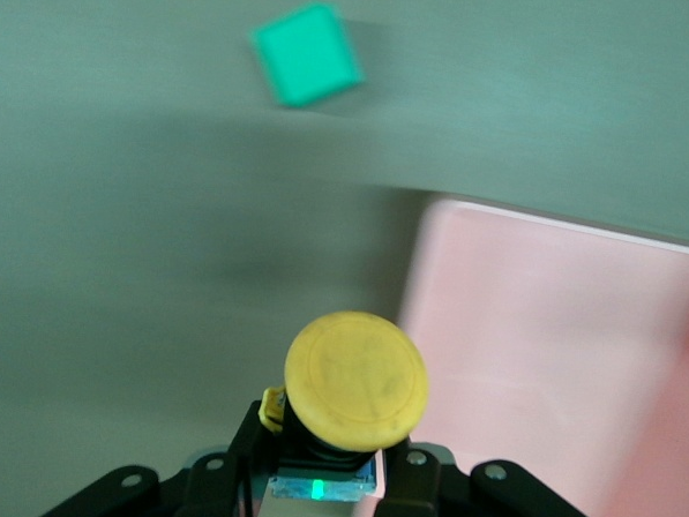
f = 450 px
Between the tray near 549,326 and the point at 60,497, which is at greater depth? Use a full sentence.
Between the point at 60,497 and the tray near 549,326, the one that lies farther from the camera is the point at 60,497.
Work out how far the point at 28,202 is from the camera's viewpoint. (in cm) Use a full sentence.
The point at 28,202 has a depth from the camera of 37.4 centimeters.
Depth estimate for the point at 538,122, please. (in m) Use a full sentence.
In camera coordinates, the point at 538,122 has a depth of 0.316 meters.
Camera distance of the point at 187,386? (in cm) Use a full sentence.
The camera sees the point at 187,386 at a depth of 41.3 centimeters.
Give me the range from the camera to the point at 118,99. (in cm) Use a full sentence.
The camera is separated from the point at 118,99 by 34.2 centimeters.
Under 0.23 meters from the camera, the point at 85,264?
no
